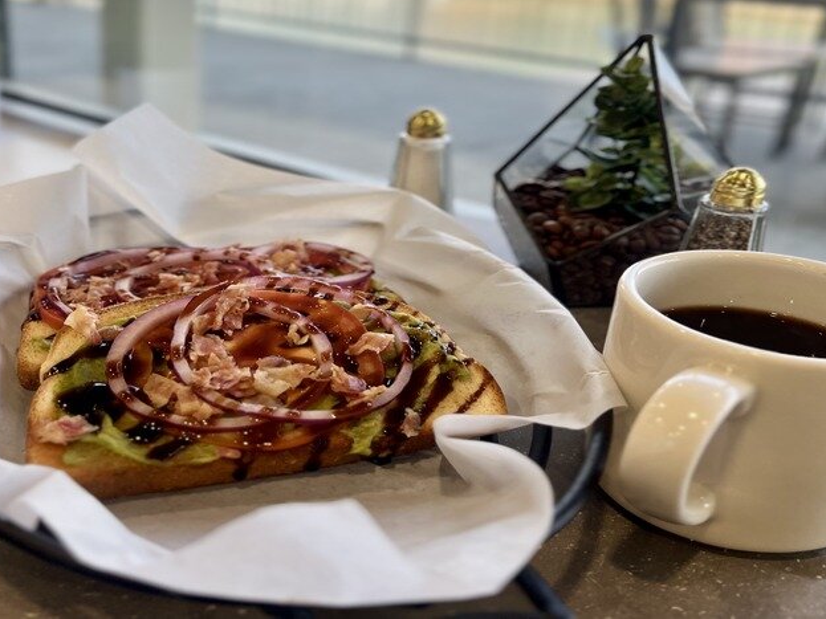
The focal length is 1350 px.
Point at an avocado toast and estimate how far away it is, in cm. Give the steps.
Pixel: (245, 387)
Edge pixels: (31, 407), (476, 363)
Size in pixels = sqrt((476 - 31)**2 + (407 - 363)**2) = 447 px
True size ~ 13.4 cm
Distance from the camera = focal length * true size / size in pixels = 1350 * 13.4 / 447 = 40.5 cm
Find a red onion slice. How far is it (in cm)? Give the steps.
Pixel: (138, 394)
Edge pixels: (123, 328), (202, 431)
Size in pixels = sqrt((202 - 123)**2 + (431 - 328)**2) = 130 px
True size ~ 3.9 cm
Distance from the camera = focal length * true size / size in pixels = 1350 * 3.9 / 130 = 40.5 cm
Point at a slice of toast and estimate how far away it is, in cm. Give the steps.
Pixel: (214, 464)
Edge pixels: (27, 440), (500, 396)
Size in pixels = sqrt((500 - 27)**2 + (440 - 396)**2) = 475 px
True size ~ 13.9 cm
Distance from the camera = focal length * true size / size in pixels = 1350 * 13.9 / 475 = 39.5 cm
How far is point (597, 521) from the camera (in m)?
0.387
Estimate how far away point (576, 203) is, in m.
0.502
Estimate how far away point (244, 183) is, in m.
0.541
